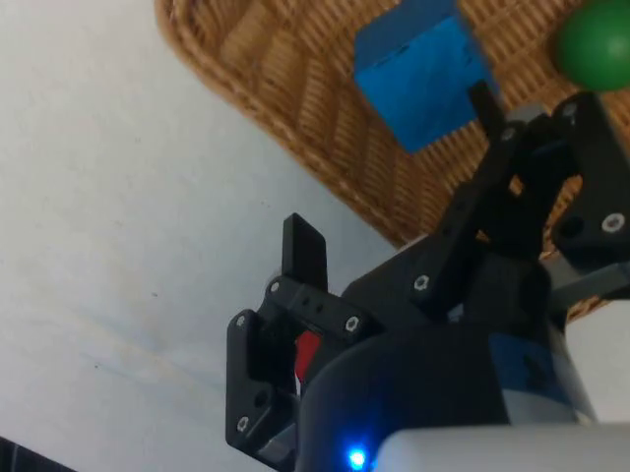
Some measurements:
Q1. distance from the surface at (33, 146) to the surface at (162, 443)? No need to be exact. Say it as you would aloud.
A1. Thirty-five centimetres.

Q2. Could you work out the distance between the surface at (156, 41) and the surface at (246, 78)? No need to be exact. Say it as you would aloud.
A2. Eight centimetres.

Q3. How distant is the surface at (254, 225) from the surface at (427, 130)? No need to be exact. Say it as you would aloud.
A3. Seventeen centimetres.

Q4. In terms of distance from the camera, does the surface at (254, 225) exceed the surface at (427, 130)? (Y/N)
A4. Y.

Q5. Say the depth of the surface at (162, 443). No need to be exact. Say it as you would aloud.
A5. Sixty centimetres.

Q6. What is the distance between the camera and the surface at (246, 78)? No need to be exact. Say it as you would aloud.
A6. Twenty-eight centimetres.

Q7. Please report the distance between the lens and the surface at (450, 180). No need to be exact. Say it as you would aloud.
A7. Thirty-seven centimetres.

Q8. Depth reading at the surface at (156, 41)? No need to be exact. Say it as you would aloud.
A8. Thirty-three centimetres.

